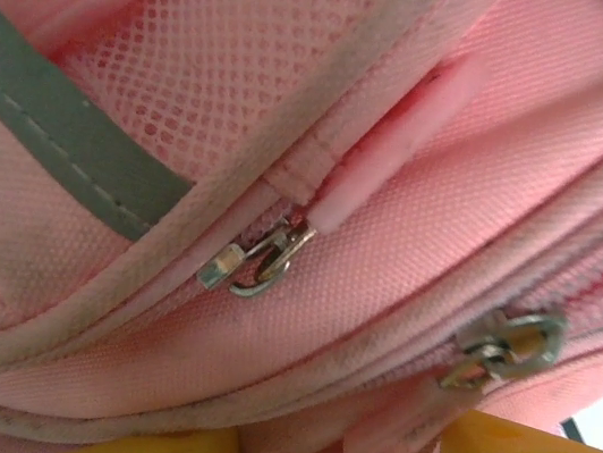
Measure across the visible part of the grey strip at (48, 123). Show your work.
True size ≈ 1.2 cm
Opposite edges: (26, 149), (79, 90)
Size in the image = √((79 - 26)² + (149 - 90)²) = 79 px
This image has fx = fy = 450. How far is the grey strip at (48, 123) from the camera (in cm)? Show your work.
Distance = focal length × true size / size in the image = 450 × 1.2 / 79 = 6.8 cm
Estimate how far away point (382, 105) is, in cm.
6.2
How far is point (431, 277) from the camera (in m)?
0.07
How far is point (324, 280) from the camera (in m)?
0.07
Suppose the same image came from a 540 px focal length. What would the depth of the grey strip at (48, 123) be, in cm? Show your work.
Distance = focal length × true size / size in the image = 540 × 1.2 / 79 = 8.2 cm
